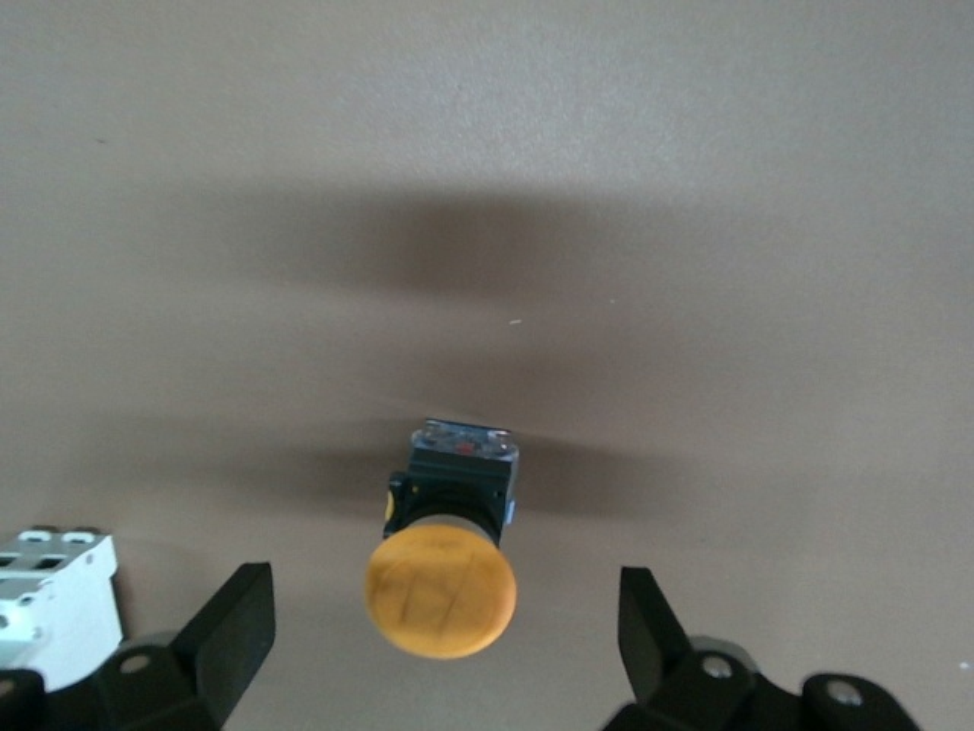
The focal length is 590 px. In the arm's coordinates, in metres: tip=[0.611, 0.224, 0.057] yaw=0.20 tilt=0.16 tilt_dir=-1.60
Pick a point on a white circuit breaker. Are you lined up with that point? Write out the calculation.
White circuit breaker: at (54, 599)
Spot straight below the gripper: (452, 582)
Error right in the picture ≈ -0.142 m
Error up in the picture ≈ -0.028 m
Picture right, in the arm's axes = (cos(yaw), sin(yaw)) = (cos(0.20), sin(0.20)) = (0.980, 0.199)
Picture up, in the arm's axes = (-sin(yaw), cos(yaw)) = (-0.199, 0.980)
Move = error right * picture right + error up * picture up = -0.142 * (0.980, 0.199) + (-0.028) * (-0.199, 0.980) = (-0.134, -0.056) m
New position = tip + move = (0.611, 0.224) + (-0.134, -0.056) = (0.477, 0.168) m
Distance to move = sqrt((-0.134)^2 + (-0.056)^2) = 0.145 m
Lined up (within 0.02 m)? 0.145 >= 0.02, so no
